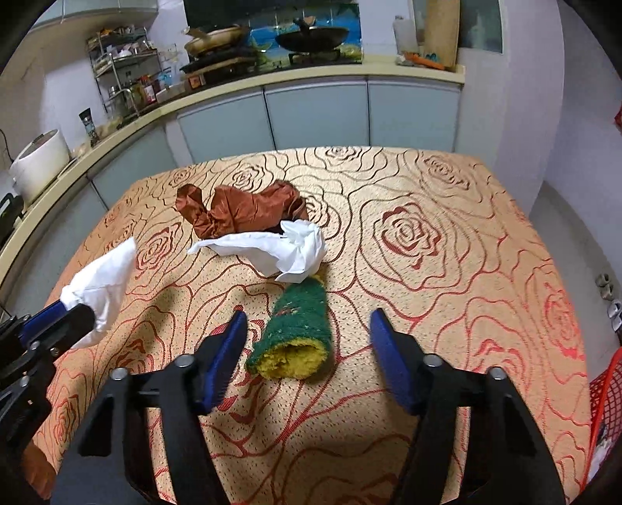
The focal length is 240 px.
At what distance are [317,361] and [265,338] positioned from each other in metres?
0.03

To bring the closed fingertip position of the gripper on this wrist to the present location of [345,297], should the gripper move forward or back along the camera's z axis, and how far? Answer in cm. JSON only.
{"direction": "forward", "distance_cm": 2.9}

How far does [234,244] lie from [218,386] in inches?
2.81

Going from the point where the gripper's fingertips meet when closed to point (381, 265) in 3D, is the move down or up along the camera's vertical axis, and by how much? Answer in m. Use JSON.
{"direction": "up", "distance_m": 0.029}

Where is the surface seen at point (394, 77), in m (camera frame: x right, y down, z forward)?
(0.295, -0.615, 0.619)

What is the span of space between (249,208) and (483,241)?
0.20m

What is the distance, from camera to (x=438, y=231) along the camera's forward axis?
18.8cm

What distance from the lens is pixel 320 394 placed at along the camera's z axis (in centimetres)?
11.8

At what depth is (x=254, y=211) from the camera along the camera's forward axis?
162 millimetres

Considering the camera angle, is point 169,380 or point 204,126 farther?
point 204,126

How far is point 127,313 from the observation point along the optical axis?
0.555ft

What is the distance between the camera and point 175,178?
0.34m

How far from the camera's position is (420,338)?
0.13 metres

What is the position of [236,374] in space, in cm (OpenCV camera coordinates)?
(-4.4, 7.4, 13.0)

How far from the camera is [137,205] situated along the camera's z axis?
31.4 centimetres

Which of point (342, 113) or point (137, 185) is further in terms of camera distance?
point (342, 113)

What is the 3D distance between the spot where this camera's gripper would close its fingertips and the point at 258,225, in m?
0.08

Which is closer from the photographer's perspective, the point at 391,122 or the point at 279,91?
the point at 279,91

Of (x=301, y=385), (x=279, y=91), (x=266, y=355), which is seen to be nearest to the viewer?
(x=266, y=355)

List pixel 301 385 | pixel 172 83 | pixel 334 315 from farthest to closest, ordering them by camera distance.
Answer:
pixel 172 83
pixel 334 315
pixel 301 385

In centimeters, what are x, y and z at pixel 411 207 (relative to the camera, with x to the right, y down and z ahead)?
(9.9, -4.6, 21.4)

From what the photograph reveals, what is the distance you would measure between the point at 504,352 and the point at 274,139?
906 mm

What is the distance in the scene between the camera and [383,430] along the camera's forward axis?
0.10 meters

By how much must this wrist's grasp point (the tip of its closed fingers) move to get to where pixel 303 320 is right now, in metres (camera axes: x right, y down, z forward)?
(-0.004, -0.008, -0.028)

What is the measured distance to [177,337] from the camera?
151 mm

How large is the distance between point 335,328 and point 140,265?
0.688 ft

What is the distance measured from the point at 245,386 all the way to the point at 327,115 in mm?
852
